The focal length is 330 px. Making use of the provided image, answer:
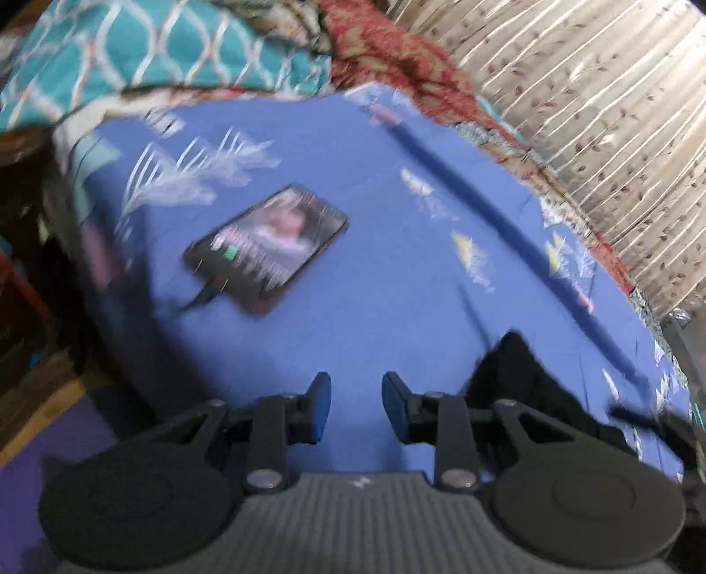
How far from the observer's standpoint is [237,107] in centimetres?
37.2

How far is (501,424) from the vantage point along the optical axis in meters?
0.083

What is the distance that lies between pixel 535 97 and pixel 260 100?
4.013 ft

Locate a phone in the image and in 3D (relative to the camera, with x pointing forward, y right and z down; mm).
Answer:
[269, 247], at (254, -73, -47)

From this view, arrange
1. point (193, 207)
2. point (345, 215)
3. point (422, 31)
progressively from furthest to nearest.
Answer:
point (422, 31), point (345, 215), point (193, 207)

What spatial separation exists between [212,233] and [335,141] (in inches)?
12.52

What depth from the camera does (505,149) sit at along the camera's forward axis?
76.1 centimetres

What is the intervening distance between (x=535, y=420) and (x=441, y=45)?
158.0 cm

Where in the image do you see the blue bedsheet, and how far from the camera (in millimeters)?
(375, 274), 314 millimeters

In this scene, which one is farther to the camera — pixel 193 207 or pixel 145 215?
pixel 193 207

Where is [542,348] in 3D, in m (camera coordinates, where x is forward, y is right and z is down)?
(0.456, 0.279, 0.063)

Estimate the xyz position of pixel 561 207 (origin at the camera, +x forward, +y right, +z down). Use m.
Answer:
(0.771, 0.555, -0.278)

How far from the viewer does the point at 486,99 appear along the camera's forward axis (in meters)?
1.147

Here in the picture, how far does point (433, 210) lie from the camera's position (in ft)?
1.653

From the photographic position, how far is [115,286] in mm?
177

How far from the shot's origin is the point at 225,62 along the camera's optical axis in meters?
0.354

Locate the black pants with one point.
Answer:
(520,384)

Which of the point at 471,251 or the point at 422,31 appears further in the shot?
the point at 422,31

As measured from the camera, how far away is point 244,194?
0.913ft

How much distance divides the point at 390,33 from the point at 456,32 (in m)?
0.669
